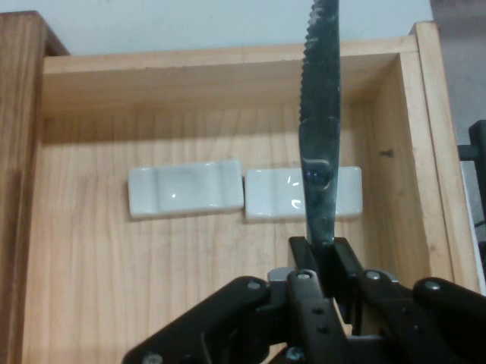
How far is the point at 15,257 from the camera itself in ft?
1.08

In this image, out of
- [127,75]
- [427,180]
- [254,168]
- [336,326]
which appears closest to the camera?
[336,326]

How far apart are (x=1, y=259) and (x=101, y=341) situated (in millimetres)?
127

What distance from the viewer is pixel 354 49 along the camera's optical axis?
0.38 metres

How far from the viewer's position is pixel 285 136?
44.8 cm

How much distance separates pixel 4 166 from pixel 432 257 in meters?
0.32

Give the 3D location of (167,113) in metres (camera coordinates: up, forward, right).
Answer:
(0.068, 0.456, -0.075)

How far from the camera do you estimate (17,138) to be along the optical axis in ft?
1.16

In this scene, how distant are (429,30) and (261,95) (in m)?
0.15

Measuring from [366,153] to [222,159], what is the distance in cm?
14.0

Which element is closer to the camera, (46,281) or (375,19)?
(46,281)

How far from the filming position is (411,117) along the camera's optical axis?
1.178 feet

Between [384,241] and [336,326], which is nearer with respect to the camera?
[336,326]

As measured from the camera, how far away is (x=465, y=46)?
1279mm

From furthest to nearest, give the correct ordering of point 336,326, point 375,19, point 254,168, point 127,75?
point 375,19 → point 254,168 → point 127,75 → point 336,326

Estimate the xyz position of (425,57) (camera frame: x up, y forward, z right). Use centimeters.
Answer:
(10.0, 37.1, 14.6)

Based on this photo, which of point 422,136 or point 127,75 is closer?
point 422,136

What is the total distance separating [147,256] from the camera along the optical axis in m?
0.43

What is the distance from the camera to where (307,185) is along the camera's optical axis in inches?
6.68

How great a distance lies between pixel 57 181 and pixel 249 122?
0.20 metres

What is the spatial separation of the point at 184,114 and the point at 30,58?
14.4 centimetres

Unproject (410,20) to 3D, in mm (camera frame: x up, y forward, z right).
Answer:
(169, 488, 175)

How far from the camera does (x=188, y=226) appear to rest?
1.413 ft
